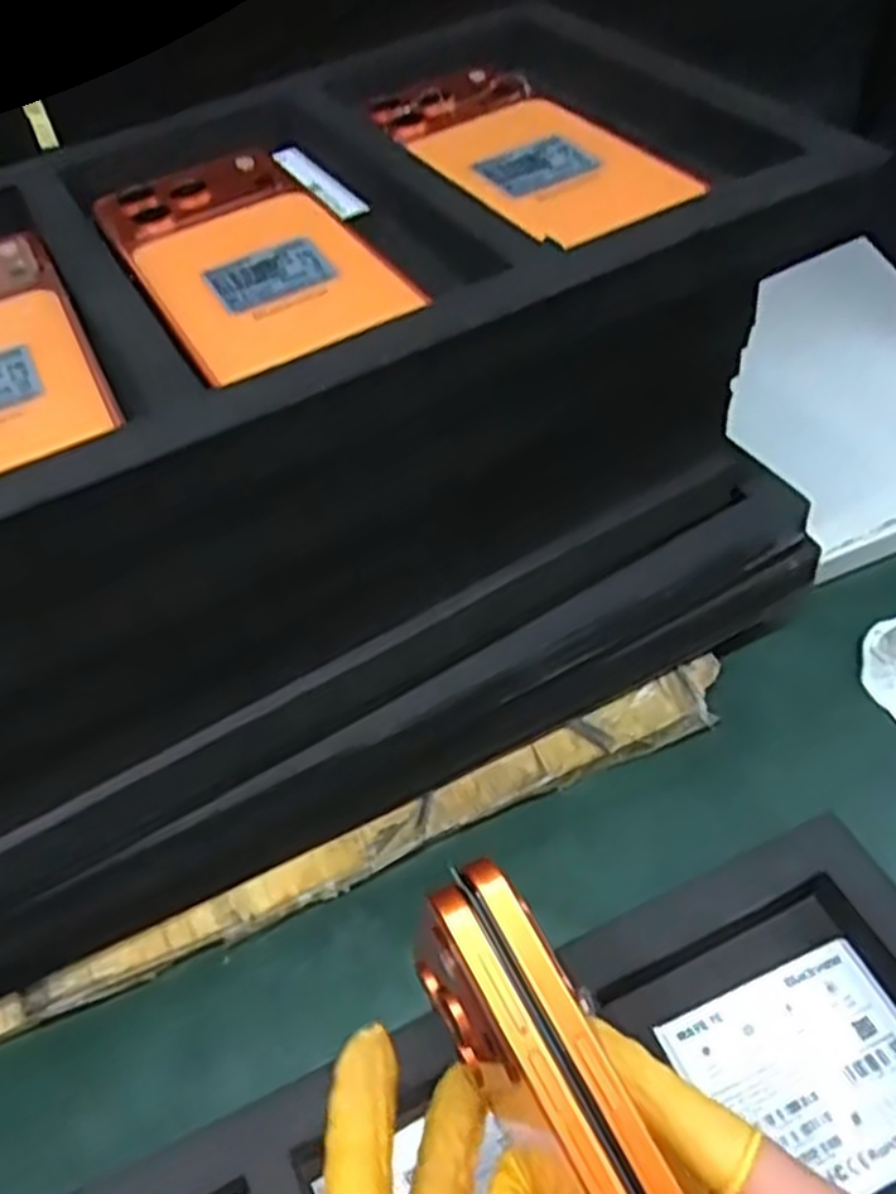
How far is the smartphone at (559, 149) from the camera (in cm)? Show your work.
Edges: (372, 105), (706, 190)
Physical size across the line of sight ≈ 13.1 cm
Apparent size = √((706 − 372)² + (190 − 105)²) = 345 px
Focal length ≈ 940 px
Distance = focal length × physical size / apparent size = 940 × 13.1 / 345 = 35.7 cm
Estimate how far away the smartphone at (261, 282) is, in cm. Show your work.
Edges: (95, 204), (429, 302)
Physical size across the line of sight ≈ 12.3 cm
Apparent size = √((429 − 95)² + (302 − 204)²) = 348 px
Distance = focal length × physical size / apparent size = 940 × 12.3 / 348 = 33.2 cm
